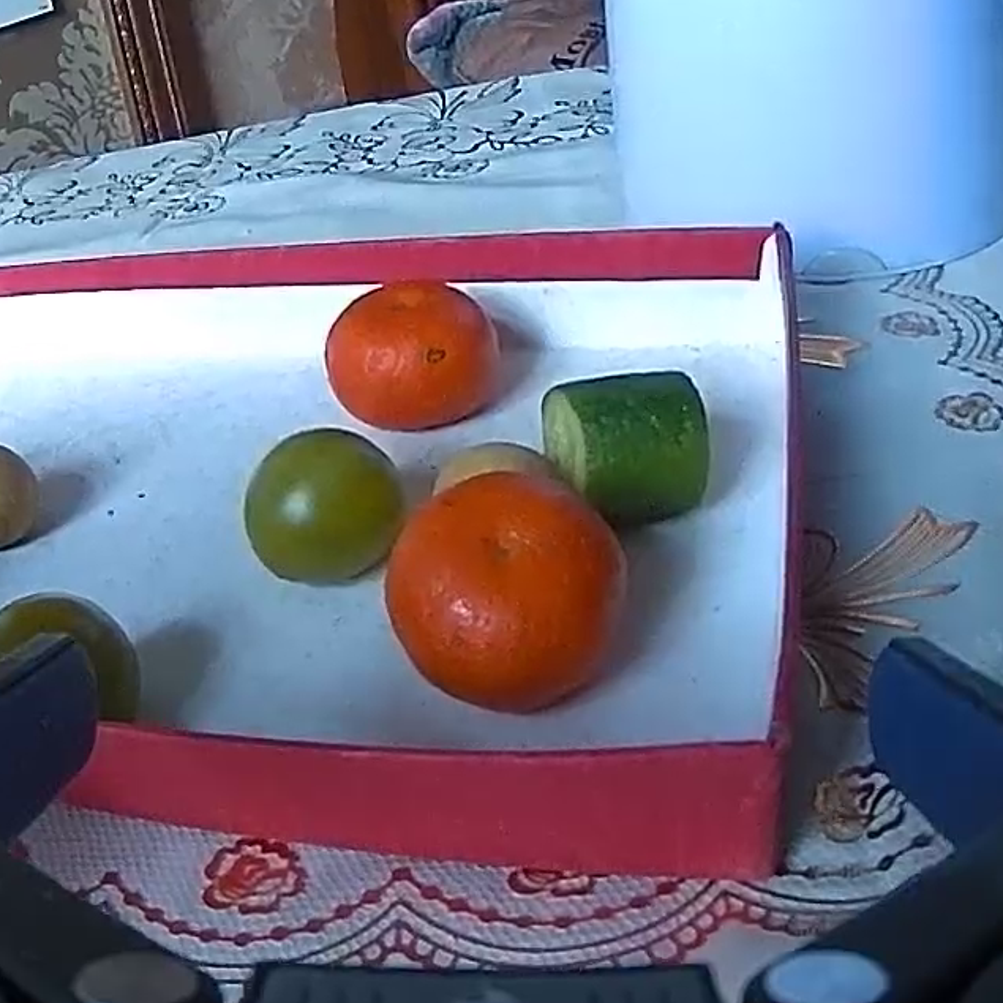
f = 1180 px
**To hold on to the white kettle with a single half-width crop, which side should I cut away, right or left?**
Left

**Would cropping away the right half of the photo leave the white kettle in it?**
No

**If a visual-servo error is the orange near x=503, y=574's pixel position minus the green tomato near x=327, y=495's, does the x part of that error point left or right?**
Right

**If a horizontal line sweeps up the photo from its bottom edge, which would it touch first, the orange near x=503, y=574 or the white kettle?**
The orange

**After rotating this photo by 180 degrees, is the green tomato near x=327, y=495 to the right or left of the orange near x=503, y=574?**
Right

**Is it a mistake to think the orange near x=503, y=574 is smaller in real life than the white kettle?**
No

